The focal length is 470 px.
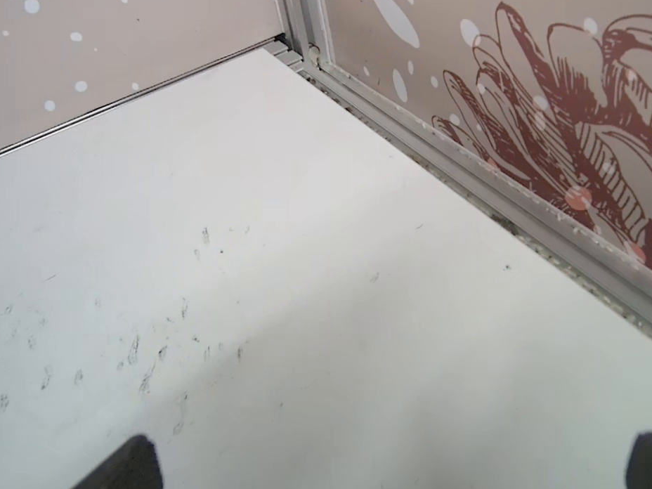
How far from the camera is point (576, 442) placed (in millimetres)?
191

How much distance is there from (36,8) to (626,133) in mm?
450

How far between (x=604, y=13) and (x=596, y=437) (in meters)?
0.190

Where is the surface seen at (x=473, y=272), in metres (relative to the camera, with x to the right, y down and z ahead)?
(0.081, 0.014, 0.252)

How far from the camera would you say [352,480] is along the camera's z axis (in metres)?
0.203

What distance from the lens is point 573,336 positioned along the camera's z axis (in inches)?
8.58

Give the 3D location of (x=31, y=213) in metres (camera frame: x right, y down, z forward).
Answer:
(-0.195, -0.022, 0.353)

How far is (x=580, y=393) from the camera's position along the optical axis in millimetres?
202

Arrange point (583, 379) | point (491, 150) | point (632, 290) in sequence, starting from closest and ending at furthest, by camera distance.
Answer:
point (583, 379)
point (632, 290)
point (491, 150)

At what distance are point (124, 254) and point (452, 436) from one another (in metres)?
0.216

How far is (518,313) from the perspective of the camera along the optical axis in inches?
9.13

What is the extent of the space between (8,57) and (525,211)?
42.9 cm

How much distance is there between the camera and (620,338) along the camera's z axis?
0.212 m

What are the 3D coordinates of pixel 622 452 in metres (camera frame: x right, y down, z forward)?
(0.120, 0.078, 0.185)

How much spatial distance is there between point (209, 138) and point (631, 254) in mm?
312

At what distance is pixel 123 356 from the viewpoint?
26.4 centimetres

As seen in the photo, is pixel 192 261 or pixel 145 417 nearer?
pixel 145 417

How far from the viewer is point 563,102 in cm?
27.1

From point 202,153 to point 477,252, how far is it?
21.6cm

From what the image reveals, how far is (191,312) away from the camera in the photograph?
27.3cm

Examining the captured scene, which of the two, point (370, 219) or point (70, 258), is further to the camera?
point (70, 258)

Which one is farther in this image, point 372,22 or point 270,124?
point 372,22

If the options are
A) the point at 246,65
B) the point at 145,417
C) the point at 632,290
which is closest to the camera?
the point at 145,417
